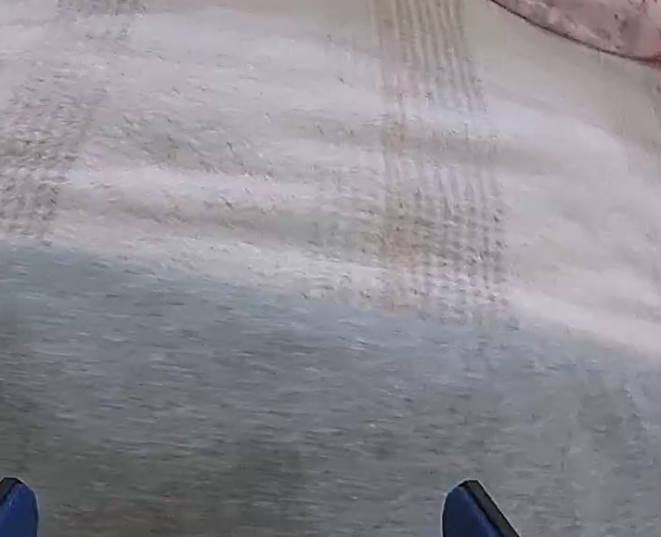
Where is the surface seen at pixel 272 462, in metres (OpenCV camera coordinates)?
(-0.019, 0.065, 0.184)

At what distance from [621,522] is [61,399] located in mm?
237

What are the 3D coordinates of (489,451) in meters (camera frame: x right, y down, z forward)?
(0.064, 0.069, 0.210)

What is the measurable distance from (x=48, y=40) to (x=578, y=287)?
12.40 inches

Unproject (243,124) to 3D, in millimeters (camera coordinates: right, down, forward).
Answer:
(-41, -72, 274)

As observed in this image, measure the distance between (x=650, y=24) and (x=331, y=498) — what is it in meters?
0.439

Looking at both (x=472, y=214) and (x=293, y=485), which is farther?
(x=472, y=214)

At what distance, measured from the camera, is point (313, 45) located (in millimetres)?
314

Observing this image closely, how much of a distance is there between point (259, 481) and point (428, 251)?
133 mm

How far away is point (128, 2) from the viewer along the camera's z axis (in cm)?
29.9

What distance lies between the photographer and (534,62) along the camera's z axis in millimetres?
364

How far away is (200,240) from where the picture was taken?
23.2cm

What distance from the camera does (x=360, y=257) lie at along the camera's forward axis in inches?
9.84

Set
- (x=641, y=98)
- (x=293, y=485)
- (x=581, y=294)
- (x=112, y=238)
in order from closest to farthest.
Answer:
(x=293, y=485), (x=112, y=238), (x=581, y=294), (x=641, y=98)

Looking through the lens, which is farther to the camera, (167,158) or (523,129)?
(523,129)

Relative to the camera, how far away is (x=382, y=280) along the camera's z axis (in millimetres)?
247

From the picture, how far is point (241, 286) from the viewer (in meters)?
0.224

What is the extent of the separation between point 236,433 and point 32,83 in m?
0.209

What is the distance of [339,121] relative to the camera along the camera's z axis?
0.290 m

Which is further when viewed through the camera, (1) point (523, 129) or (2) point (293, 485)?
(1) point (523, 129)

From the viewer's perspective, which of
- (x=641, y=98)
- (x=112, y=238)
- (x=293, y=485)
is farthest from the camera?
(x=641, y=98)

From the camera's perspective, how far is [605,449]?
22.8cm

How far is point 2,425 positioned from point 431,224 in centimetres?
20.4
